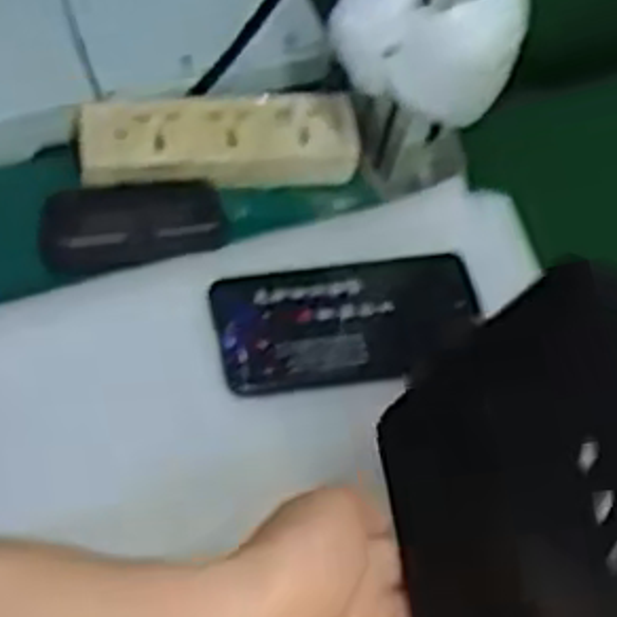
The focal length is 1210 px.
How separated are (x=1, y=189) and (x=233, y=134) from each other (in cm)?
14.8

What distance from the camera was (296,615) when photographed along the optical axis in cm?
43.3

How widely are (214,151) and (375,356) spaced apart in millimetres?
163

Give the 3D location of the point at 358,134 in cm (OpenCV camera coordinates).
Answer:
(3.2, -11.1, 77.7)

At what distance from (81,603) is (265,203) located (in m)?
0.387

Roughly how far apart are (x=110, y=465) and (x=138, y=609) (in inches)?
10.24

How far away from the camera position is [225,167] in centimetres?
74.5

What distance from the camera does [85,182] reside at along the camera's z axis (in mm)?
723

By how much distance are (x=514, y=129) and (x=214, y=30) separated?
1.232 feet

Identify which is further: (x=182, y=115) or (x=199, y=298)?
(x=182, y=115)

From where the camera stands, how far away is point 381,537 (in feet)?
1.623

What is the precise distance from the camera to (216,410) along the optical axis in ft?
2.194

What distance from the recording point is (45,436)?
67.0 centimetres

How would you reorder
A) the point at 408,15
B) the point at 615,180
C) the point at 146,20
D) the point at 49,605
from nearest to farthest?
1. the point at 49,605
2. the point at 408,15
3. the point at 146,20
4. the point at 615,180

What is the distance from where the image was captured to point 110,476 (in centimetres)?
67.2

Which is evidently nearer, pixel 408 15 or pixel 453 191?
pixel 408 15

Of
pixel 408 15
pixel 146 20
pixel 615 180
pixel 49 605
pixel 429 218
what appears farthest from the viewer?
pixel 615 180

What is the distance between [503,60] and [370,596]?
0.338 metres

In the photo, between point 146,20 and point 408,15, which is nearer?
point 408,15

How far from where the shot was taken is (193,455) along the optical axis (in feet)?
2.198

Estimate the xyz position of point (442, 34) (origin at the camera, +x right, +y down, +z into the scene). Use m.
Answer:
(0.073, -0.149, 0.663)

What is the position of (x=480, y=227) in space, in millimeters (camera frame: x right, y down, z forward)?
(106, -50, 756)

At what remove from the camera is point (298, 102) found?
2.542ft
